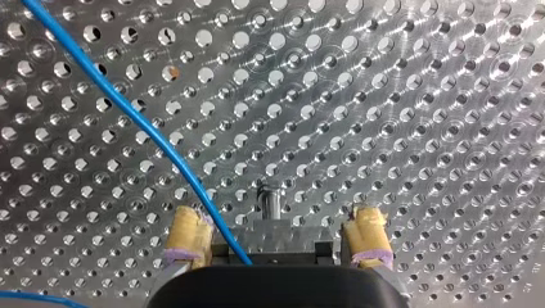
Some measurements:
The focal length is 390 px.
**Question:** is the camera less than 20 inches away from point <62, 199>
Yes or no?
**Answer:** Yes.

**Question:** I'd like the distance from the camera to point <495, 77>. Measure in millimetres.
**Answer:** Looks like 224 millimetres.

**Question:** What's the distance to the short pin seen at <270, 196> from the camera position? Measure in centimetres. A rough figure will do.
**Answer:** It's about 25 centimetres away.

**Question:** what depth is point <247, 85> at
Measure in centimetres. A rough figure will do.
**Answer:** I'd say 22 centimetres.

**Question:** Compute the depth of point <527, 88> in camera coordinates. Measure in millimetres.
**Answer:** Roughly 227 millimetres.

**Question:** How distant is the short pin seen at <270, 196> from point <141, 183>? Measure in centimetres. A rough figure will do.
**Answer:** Around 8 centimetres.

